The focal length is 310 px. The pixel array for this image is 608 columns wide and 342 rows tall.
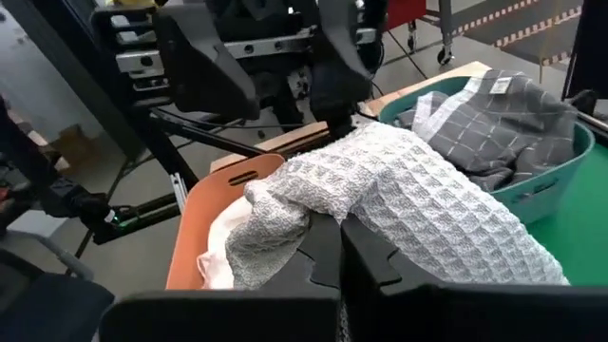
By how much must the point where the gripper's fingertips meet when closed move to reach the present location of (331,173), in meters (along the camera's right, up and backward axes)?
(-0.002, 0.019, -0.005)

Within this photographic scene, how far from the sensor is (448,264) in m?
0.117

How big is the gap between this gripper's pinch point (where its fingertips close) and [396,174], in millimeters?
32

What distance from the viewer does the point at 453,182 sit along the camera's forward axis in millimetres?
126

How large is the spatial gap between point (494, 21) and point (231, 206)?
350.5 centimetres

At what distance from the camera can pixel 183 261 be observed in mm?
456

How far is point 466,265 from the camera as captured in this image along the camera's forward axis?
11.8 cm

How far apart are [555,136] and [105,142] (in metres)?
4.470

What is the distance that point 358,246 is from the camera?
3.09 inches

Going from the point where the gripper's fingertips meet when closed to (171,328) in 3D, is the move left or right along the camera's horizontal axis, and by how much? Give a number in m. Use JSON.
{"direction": "left", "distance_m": 0.026}

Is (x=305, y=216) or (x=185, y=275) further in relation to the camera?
(x=185, y=275)

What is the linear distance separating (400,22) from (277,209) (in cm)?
297.0

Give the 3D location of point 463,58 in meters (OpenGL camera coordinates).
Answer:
(1.327, 0.987, -2.620)

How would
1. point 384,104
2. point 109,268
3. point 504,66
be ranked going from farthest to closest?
1. point 504,66
2. point 109,268
3. point 384,104

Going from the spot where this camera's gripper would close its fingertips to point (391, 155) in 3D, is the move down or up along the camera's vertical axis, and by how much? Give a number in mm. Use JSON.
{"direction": "up", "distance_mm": 26}

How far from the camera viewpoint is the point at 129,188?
277.3 centimetres

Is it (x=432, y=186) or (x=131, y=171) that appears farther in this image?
(x=131, y=171)

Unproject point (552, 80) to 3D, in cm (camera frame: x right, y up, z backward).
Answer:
(160.4, 61.3, -200.1)

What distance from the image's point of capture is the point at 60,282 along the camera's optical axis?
3.849ft

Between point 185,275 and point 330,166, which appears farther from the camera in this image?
point 185,275

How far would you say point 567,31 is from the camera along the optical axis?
7.857ft

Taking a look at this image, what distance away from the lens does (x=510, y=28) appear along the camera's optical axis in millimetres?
2779

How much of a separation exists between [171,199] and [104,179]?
9.549 feet

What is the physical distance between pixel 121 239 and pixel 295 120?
1.964m

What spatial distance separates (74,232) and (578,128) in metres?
3.185

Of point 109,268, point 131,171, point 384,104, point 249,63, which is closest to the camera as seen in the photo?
point 249,63

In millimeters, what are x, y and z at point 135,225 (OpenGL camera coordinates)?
(-418, -126, -738)
